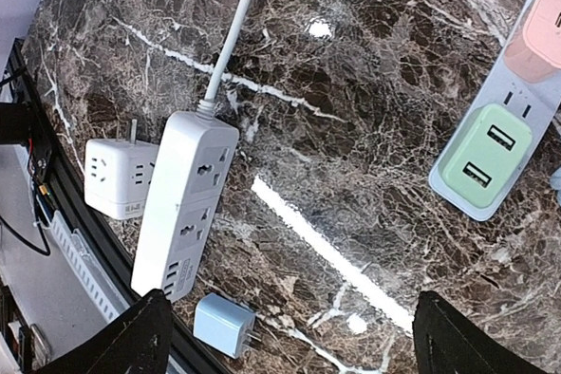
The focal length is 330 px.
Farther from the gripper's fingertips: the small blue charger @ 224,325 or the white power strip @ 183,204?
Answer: the small blue charger
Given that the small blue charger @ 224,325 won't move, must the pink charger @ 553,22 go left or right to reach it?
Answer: left
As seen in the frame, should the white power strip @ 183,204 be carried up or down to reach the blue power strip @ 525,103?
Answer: up
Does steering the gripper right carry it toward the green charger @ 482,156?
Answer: yes
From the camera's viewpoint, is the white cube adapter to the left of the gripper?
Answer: yes
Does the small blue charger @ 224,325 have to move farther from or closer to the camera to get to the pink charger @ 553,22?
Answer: closer
